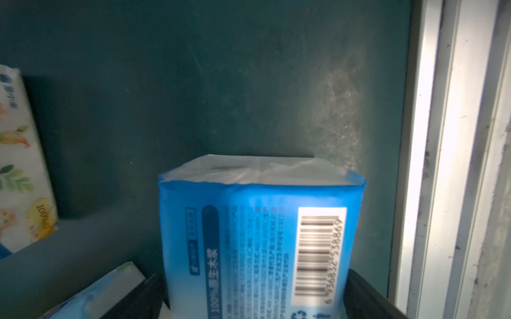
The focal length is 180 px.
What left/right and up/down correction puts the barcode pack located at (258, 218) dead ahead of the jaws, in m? 0.002 to the right and 0.038 up
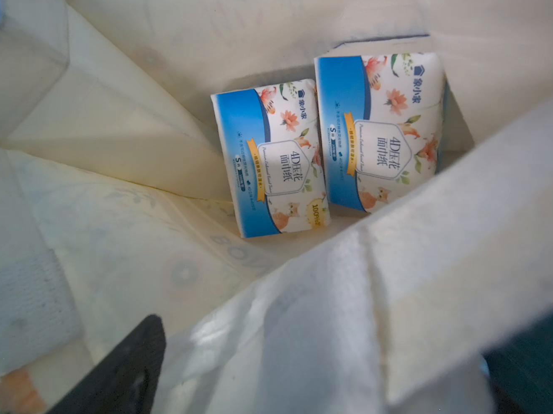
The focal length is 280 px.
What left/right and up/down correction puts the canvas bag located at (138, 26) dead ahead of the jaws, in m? 0.100 to the left and 0.087 up
